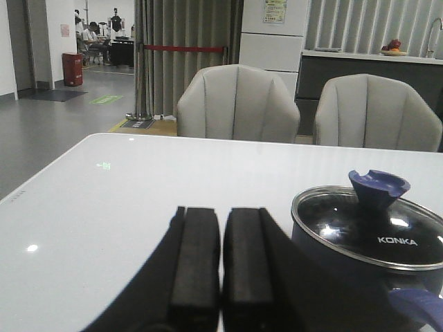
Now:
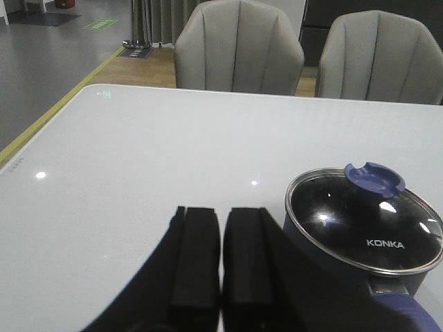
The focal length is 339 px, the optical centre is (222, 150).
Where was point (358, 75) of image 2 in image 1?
[352, 131]
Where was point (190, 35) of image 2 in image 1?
[191, 95]
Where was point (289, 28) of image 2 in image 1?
[284, 89]
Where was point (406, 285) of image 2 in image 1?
[425, 284]
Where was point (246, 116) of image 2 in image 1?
[247, 158]
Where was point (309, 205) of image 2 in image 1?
[315, 212]
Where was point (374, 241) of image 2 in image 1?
[385, 239]
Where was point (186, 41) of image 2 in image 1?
[187, 102]
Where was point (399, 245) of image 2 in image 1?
[412, 242]
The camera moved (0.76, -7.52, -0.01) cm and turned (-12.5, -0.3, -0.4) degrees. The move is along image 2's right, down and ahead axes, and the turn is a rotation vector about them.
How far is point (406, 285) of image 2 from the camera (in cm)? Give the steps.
In image 1: (425, 284)
Lens distortion: small
With the camera's turn undone = (425, 284) rotated by (12.5, 0.3, 0.4) degrees = (415, 206)
Shift in y = 206 - 285 = -79 px
Pixels from centre = 206 - 150 = 56 px
Depth = (focal length * move down - pixels from centre * move ahead) / shift = (339 * (-7.52) - 56 * (-0.01)) / (-79) = (-2549.28 - (-0.56)) / (-79) = -2548.72 / (-79) = 32.3 cm
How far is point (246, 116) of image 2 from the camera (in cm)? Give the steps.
In image 1: (247, 158)
Lens distortion: small
With the camera's turn undone = (247, 158) rotated by (12.5, 0.3, 0.4) degrees = (249, 83)
Shift in y = 83 - 116 = -33 px
Pixels from centre = 83 - 150 = -67 px
Depth = (focal length * move down - pixels from centre * move ahead) / shift = (339 * (-7.52) - (-67) * (-0.01)) / (-33) = (-2549.28 - 0.67) / (-33) = -2549.95 / (-33) = 77.3 cm
